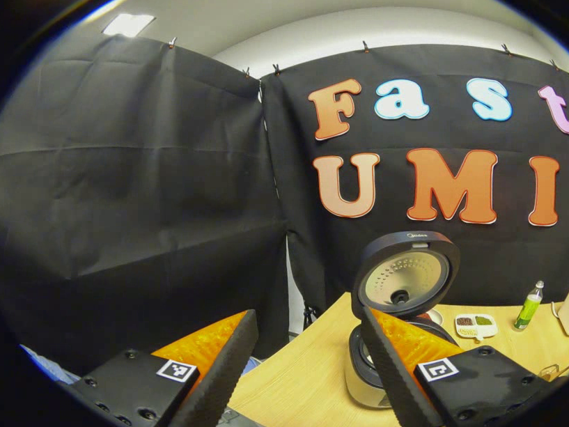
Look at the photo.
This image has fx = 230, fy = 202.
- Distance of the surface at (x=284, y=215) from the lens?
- Approximately 121.1cm
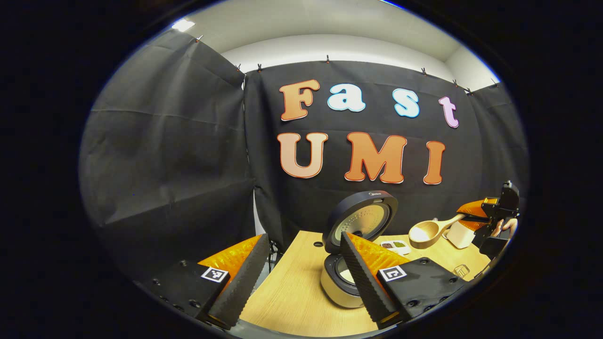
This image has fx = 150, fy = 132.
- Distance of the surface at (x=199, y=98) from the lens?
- Approximately 56.2cm
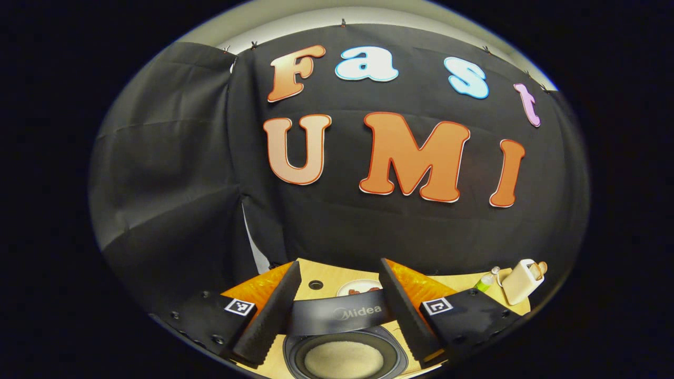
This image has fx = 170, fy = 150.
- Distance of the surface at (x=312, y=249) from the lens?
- Approximately 77.5cm
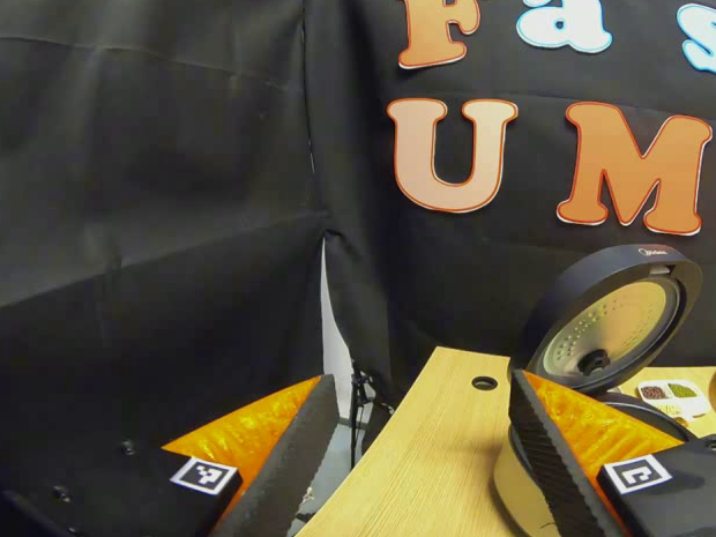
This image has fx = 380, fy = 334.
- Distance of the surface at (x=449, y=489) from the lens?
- Approximately 45.3cm
